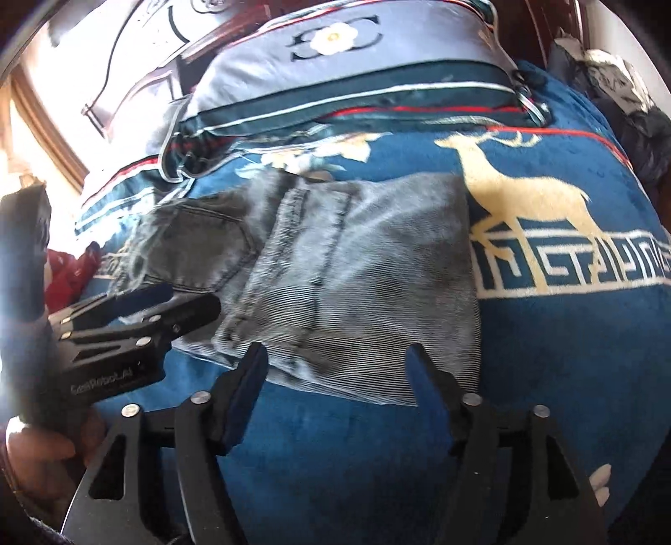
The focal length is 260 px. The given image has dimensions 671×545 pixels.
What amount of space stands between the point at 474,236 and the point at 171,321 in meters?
0.228

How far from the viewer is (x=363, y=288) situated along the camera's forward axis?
0.551 ft

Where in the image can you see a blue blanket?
(545, 377)

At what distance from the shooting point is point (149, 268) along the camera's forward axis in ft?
0.748

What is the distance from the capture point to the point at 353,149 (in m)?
0.302

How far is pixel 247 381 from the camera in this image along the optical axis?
3.44 inches

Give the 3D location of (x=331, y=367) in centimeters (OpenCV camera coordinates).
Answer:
(-0.1, 5.3, 15.0)

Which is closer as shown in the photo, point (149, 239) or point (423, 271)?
point (423, 271)

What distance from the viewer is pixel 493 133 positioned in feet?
0.797

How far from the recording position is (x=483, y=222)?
19.6 centimetres

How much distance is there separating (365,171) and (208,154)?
1.110 feet

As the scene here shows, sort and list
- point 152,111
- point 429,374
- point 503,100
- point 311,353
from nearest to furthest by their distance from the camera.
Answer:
1. point 429,374
2. point 311,353
3. point 503,100
4. point 152,111

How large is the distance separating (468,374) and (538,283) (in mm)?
102

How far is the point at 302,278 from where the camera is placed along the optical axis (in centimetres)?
19.5

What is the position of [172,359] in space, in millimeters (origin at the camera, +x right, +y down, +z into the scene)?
(-161, 80, 212)

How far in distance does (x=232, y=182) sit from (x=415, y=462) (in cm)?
40.6

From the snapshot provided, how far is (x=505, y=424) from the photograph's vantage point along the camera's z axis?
62 mm

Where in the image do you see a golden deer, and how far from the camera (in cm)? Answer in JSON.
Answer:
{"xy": [528, 188], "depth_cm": 19.1}

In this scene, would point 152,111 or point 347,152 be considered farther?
point 152,111
